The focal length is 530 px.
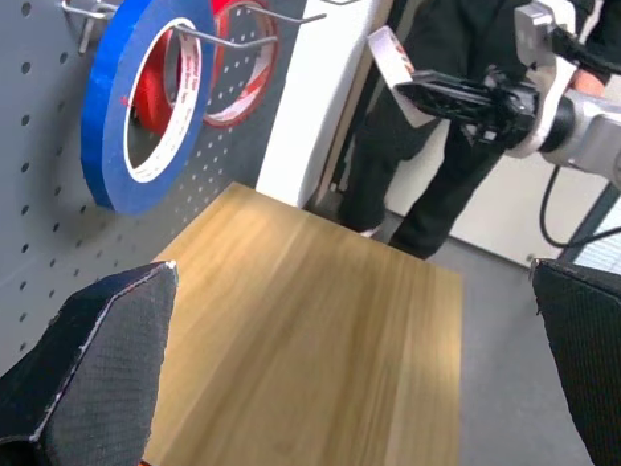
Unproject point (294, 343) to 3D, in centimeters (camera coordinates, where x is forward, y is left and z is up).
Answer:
(42.8, 1.4, -9.1)

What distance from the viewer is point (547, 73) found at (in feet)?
1.325

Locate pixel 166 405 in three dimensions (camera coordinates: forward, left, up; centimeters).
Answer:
(34.5, 9.7, -11.6)

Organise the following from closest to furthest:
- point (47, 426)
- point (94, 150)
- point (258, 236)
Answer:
point (47, 426) < point (94, 150) < point (258, 236)

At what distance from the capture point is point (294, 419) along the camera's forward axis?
367 millimetres

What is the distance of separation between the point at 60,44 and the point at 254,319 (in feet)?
0.870

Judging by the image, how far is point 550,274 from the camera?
10.0 centimetres

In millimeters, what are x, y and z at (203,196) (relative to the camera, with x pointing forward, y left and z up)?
(525, 109, 37)

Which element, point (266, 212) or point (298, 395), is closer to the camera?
point (298, 395)

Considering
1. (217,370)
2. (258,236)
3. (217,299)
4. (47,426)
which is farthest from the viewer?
(258,236)

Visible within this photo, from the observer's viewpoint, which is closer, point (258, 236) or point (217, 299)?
point (217, 299)

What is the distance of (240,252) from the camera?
1.660ft

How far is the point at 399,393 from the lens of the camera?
0.419 metres

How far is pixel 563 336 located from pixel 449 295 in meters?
0.484

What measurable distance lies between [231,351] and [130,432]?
32.9 cm

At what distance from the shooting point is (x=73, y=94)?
0.841 feet

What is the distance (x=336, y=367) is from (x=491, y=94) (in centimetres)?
25.3

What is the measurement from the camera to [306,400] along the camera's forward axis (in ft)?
1.263

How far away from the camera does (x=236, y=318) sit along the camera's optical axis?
43.1cm

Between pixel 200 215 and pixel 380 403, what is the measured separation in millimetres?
263

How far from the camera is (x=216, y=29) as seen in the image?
1.049 feet

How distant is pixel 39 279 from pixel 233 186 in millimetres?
326

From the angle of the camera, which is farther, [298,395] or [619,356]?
[298,395]
